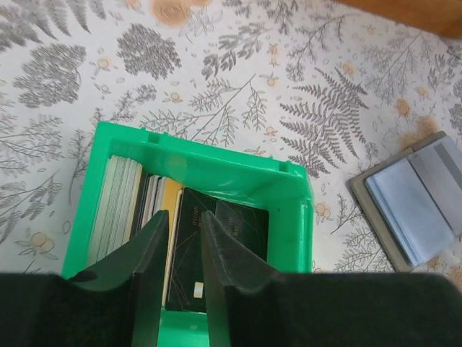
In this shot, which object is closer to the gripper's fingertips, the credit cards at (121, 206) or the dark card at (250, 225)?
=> the credit cards
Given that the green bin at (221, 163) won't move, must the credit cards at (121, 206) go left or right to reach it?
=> right
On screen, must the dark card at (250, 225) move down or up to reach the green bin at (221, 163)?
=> up
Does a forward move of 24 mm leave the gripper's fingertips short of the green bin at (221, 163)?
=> yes
